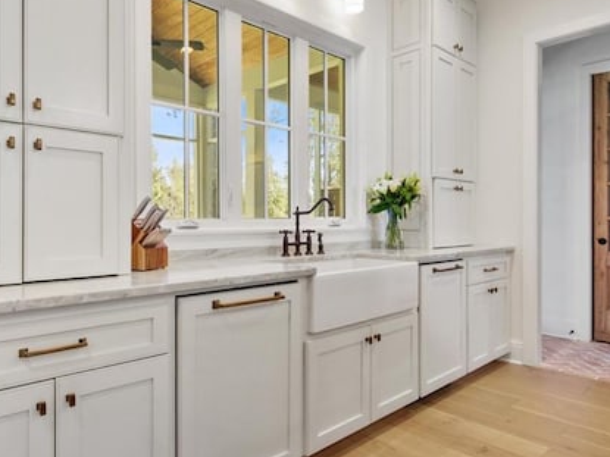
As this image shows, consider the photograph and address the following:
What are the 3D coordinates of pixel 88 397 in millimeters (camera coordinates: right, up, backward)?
(-610, -477, -1291)

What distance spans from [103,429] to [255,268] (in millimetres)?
865

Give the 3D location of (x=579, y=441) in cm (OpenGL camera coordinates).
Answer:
(127, -100, -248)

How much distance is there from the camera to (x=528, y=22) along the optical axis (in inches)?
144

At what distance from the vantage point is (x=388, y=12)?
11.4ft

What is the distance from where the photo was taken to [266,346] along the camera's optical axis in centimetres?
182

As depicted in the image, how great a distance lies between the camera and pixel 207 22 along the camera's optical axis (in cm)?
250

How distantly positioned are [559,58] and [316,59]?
2612 millimetres

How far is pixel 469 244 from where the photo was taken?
3813mm

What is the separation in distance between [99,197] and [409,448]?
178 centimetres

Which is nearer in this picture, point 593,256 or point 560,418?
point 560,418

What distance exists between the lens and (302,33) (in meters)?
2.96

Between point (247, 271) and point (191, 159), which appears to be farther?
point (191, 159)

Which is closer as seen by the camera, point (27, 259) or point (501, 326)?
point (27, 259)

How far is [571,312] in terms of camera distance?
15.0ft

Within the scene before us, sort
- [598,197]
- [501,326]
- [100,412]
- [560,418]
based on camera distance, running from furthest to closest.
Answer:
[598,197] → [501,326] → [560,418] → [100,412]

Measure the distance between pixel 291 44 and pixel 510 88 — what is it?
1768 mm

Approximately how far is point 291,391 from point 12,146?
53.4 inches

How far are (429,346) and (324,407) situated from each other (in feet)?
3.13

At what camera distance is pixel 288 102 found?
2939 mm

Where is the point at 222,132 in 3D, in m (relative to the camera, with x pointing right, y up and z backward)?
(-0.46, 0.52, -2.55)

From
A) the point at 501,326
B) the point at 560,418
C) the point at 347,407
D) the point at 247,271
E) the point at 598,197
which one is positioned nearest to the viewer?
the point at 247,271

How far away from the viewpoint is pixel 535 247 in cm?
364
